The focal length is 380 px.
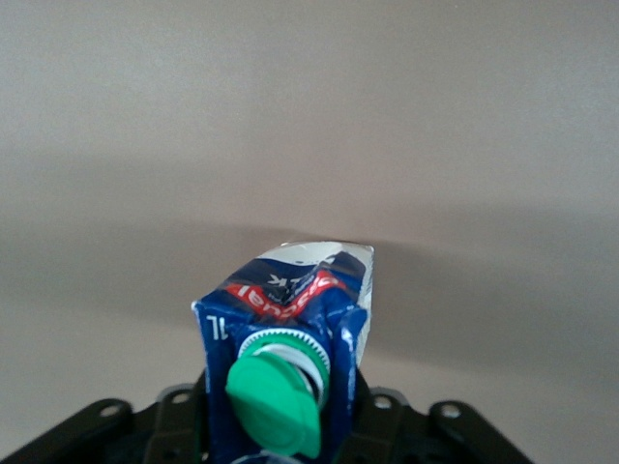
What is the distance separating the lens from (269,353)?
10.8cm

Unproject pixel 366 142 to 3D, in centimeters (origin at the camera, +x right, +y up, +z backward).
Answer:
(4.0, 6.7, -27.4)

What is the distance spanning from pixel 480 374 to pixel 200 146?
0.962ft

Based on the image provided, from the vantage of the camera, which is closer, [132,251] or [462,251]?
[462,251]

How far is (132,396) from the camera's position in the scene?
363mm

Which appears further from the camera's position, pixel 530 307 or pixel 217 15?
pixel 530 307

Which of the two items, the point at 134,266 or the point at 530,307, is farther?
the point at 134,266

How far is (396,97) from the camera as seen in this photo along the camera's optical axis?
263 mm

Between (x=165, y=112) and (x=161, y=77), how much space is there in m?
0.025

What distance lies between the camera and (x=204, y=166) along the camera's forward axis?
0.294 metres

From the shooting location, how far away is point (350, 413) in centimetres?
11.0

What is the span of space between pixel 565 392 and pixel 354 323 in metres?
0.291

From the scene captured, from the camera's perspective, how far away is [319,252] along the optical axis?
245mm

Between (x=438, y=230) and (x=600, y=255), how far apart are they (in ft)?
0.387

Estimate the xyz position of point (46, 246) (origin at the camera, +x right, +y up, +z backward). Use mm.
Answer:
(-237, -11, -332)

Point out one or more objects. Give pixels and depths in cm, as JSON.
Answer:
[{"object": "cap", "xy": [276, 401], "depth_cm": 10.6}, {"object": "milk", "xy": [290, 300], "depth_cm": 13.2}]

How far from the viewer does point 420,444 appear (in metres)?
0.101

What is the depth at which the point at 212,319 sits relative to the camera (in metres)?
0.118
